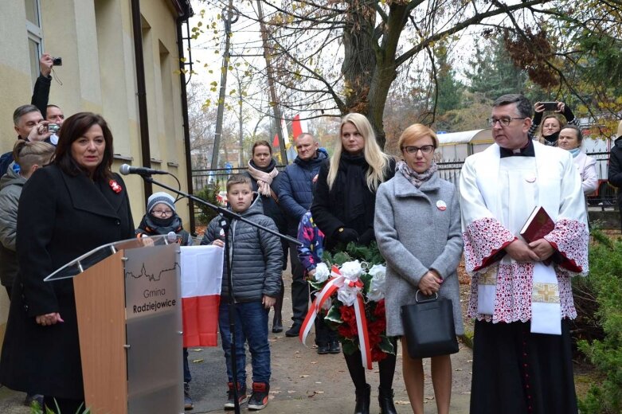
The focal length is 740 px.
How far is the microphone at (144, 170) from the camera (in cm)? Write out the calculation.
Edges: (120, 166), (169, 173)
Real size parallel to the image plane ≈ 27.9 cm
Apparent size = √((169 − 120)² + (173 − 166)²) = 49 px
Depth = focal length × real size ÷ apparent size = 740 × 27.9 ÷ 49 = 421.3 cm
